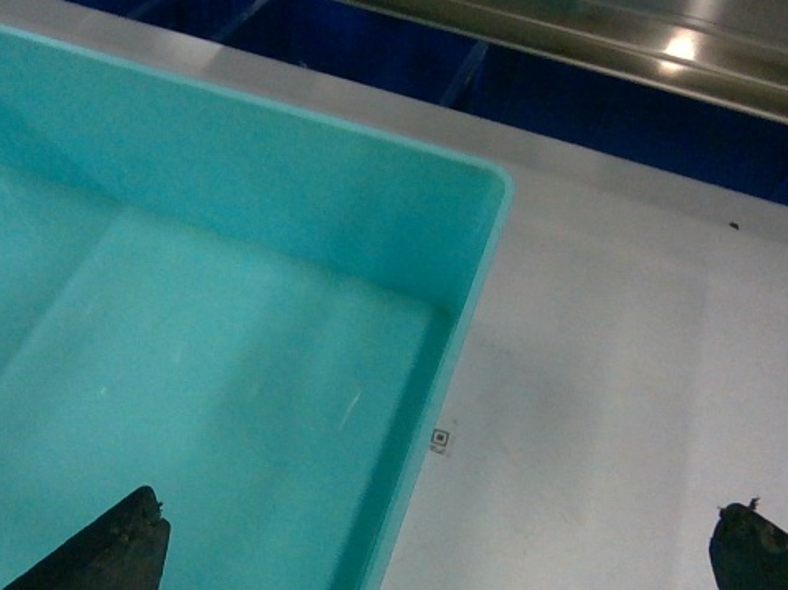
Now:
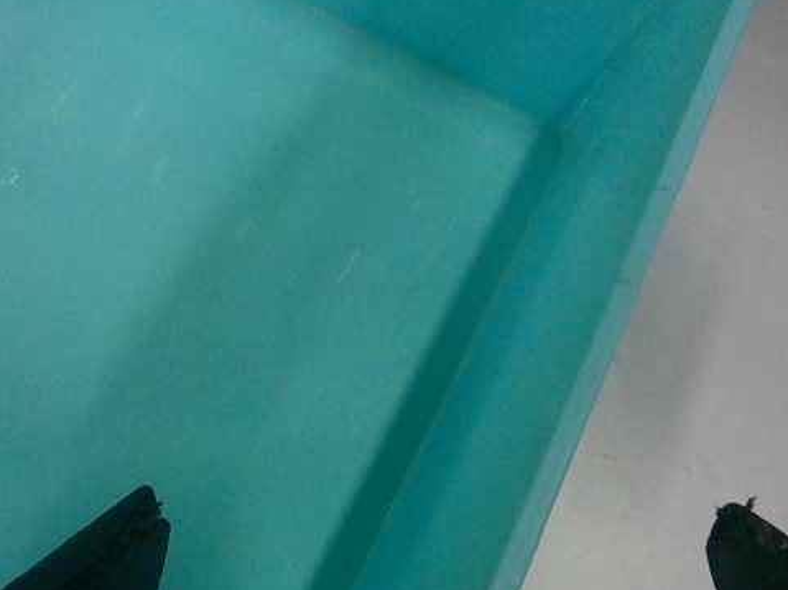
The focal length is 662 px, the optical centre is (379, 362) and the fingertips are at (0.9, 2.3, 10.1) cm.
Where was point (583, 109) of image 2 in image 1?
[458, 295]
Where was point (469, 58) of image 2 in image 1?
[388, 274]
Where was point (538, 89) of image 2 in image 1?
[430, 286]
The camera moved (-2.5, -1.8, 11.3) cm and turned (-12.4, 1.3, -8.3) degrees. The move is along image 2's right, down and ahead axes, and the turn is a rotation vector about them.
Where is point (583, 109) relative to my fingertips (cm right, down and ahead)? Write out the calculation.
In image 1: (458, 295)
Lens distortion: small
Without the rotation = (458, 295) rotated by (12.4, -1.3, 8.3) degrees = (466, 157)
Disparity in x = 466 − 583 = -117 px
Pixels from centre = 466 − 379 = 87 px
Depth = (focal length × move right − pixels from centre × move ahead) ÷ disparity = (662 × (-2.5) − 87 × 11.3) ÷ (-117) = (-1655 − 983.1) ÷ (-117) = -2638.1 ÷ (-117) = 22.5 cm
Right of the camera = (x − centre x) × depth ÷ focal length = (583 − 379) × 22.5 ÷ 662 = 6.9 cm
Down from the camera = (y − centre y) × depth ÷ focal length = (109 − 362) × 22.5 ÷ 662 = -8.6 cm
Offset = (right, down, depth) − fingertips = (6.9, -8.6, 22.5) − (0.9, 2.3, 10.1) = (6.0, -10.9, 12.4) cm
Between the fingers? no
